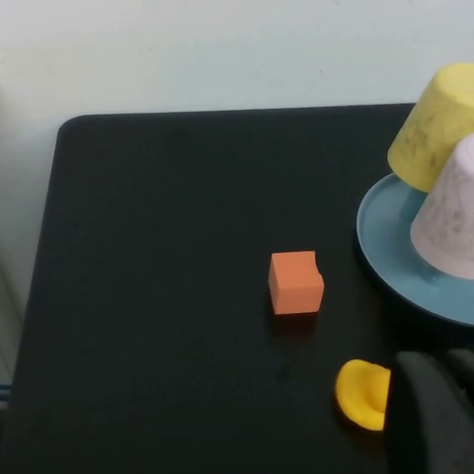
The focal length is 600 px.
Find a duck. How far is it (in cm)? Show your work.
Position in the image: (362, 394)
Edge pixels: (356, 425), (365, 360)
Span in pixels = √((365 − 356)² + (425 − 360)²) = 66 px
True span ≈ 5.3 cm
Depth = focal length × true span / span in pixels = 600 × 5.3 / 66 = 48.2 cm
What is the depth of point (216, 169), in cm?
69.9
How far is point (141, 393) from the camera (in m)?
0.491
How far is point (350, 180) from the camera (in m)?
0.690
